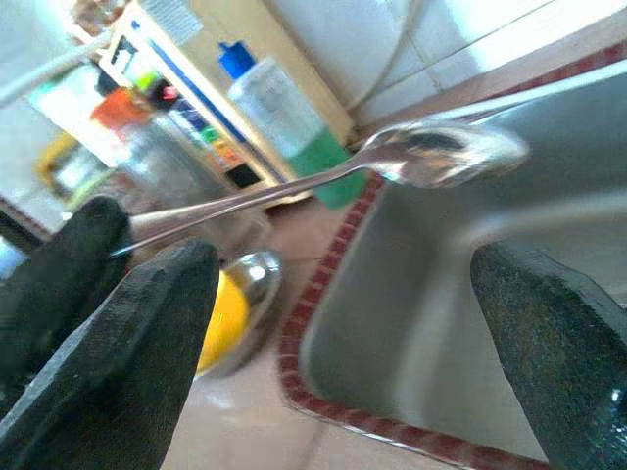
Please compare the spot at pixel (510, 376) and the spot at pixel (238, 296) and say which is nearer to the camera.

The spot at pixel (510, 376).

hey which is further back, the spot at pixel (24, 338) or the spot at pixel (606, 121)

The spot at pixel (606, 121).

What's the depth to the spot at pixel (506, 95) in meters?

0.375 meters.

What depth would a depth sensor at the camera report for the spot at pixel (311, 342) in meters?

0.338 meters.

Can you tell how far the spot at pixel (167, 303) is from the camera in meters?

0.070 meters.

need distance the spot at pixel (606, 121) to the spot at pixel (24, 338)
(Unit: meters)

0.421 meters.

